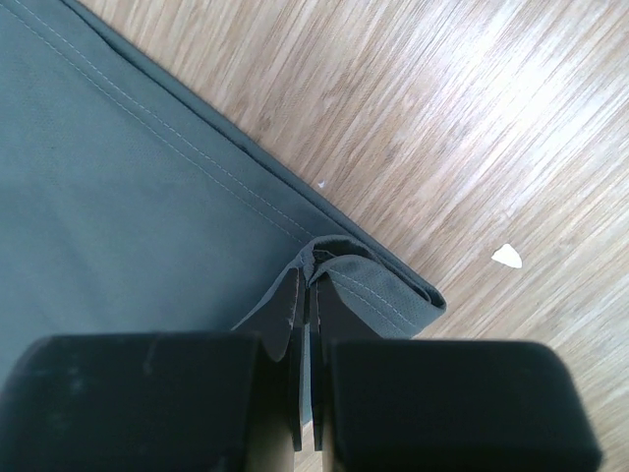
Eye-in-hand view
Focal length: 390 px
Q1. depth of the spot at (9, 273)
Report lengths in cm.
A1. 21.9 cm or so.

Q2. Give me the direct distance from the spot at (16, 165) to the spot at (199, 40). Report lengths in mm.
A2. Somewhere around 115 mm.

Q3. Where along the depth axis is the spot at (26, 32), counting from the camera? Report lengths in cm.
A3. Looks like 16.3 cm.

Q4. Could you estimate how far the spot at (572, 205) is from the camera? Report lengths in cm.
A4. The camera is 15.9 cm from the spot at (572, 205).

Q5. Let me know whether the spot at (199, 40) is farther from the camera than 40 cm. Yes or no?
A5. no

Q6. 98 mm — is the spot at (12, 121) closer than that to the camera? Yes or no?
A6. no

